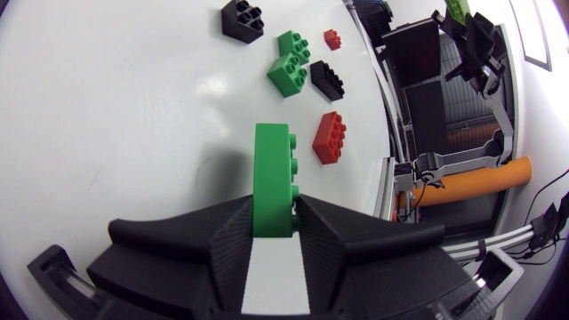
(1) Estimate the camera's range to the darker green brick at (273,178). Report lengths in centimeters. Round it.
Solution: ~11 centimeters
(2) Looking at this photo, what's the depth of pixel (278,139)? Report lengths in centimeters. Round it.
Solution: ~12 centimeters
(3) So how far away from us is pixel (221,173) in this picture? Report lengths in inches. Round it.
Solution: ~5 inches
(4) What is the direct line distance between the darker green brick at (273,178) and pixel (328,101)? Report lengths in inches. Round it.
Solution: ~8 inches
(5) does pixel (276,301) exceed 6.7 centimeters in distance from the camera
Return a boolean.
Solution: True
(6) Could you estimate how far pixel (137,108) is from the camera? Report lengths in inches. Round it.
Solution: ~4 inches
